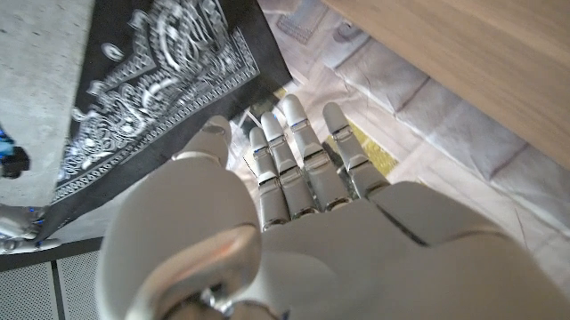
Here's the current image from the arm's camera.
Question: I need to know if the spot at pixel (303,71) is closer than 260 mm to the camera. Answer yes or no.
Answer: No

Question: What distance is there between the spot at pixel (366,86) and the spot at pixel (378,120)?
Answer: 83 mm

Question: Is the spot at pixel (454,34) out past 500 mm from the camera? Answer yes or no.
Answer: No

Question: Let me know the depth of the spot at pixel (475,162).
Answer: 353 mm

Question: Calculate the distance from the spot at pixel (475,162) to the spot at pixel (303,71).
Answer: 423 mm

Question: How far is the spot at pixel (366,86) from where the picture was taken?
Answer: 462 mm

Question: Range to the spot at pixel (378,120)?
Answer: 437 mm

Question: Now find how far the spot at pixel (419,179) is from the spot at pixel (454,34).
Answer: 226 mm

